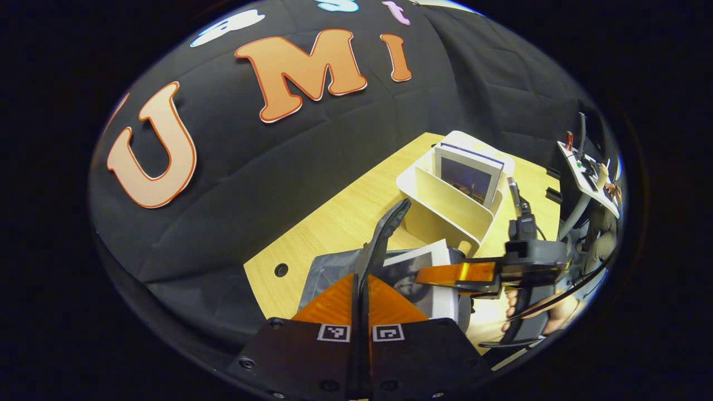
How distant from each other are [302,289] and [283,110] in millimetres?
588

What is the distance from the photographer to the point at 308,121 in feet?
1.527

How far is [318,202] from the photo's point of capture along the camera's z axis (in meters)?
0.676

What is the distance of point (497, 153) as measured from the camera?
405 mm

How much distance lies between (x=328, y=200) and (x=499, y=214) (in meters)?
0.648

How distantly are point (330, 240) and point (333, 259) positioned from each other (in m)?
0.111

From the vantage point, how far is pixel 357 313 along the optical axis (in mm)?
83

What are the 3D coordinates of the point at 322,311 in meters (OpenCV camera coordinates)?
(-0.019, 0.069, 0.083)

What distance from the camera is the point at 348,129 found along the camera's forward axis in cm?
58.3

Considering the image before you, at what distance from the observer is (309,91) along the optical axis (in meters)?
0.406

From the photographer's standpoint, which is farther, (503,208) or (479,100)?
(479,100)

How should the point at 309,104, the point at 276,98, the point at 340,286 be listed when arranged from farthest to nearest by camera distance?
1. the point at 309,104
2. the point at 276,98
3. the point at 340,286

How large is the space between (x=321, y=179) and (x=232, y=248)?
0.440 meters

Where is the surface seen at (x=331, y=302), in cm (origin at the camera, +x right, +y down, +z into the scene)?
(-1.5, 6.9, 9.4)

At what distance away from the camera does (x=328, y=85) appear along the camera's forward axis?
43.1 centimetres

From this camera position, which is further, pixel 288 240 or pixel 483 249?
pixel 288 240

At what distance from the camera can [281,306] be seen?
432mm

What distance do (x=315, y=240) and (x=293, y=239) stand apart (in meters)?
0.097

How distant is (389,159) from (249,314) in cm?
104.7

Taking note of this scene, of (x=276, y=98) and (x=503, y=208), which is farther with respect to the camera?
(x=503, y=208)

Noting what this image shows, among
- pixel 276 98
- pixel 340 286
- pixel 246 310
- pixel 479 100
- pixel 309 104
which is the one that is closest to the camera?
pixel 340 286

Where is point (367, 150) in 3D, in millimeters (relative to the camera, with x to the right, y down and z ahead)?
(50, -252, 704)

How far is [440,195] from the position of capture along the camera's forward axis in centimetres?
45.0
